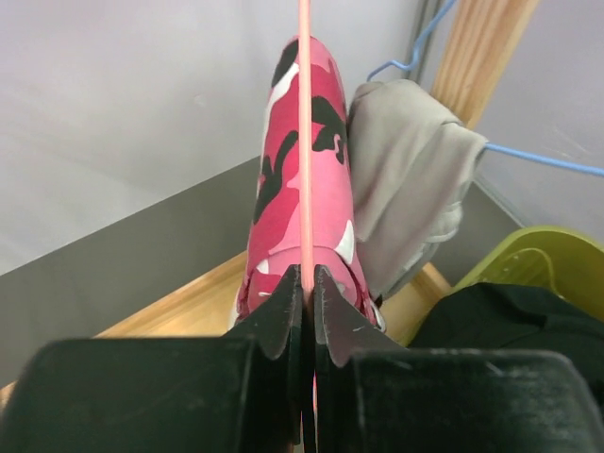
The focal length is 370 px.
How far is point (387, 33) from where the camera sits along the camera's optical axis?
0.65 metres

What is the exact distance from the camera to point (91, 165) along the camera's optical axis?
542mm

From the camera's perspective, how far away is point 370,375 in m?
0.03

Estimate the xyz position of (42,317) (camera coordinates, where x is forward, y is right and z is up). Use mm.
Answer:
(562, -407, -140)

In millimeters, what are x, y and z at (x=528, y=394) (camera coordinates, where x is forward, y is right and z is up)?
(30, 18, -14)

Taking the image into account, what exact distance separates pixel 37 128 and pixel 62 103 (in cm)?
4.9

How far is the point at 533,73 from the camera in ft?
1.77

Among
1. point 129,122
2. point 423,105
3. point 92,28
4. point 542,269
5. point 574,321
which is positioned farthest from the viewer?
point 129,122

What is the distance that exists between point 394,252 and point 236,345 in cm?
29.7

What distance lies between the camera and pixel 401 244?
0.31 metres

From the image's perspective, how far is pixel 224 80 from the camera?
0.55 metres

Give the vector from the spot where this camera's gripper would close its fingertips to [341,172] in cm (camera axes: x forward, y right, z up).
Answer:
(11.3, 2.3, 5.8)

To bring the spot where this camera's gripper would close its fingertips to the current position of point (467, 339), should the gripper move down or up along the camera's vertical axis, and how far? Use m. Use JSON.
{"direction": "down", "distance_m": 0.080}

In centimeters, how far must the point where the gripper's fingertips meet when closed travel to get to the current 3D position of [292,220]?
7.3

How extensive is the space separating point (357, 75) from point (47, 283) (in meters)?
0.65

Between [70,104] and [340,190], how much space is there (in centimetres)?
40.4

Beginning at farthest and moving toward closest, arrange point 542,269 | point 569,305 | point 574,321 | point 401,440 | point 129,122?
point 129,122
point 542,269
point 569,305
point 574,321
point 401,440

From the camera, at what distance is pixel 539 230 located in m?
0.42

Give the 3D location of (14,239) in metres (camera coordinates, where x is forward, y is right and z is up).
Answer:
(0.565, -0.453, -0.019)

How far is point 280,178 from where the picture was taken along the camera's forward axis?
24.2cm

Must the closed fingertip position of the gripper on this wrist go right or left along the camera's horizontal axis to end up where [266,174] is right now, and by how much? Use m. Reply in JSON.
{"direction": "left", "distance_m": 0.029}

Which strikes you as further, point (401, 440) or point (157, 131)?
point (157, 131)

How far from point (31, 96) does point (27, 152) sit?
8.3 cm

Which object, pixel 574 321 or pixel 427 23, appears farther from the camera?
pixel 427 23

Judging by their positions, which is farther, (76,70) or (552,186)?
(552,186)

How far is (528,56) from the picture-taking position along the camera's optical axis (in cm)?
53.5
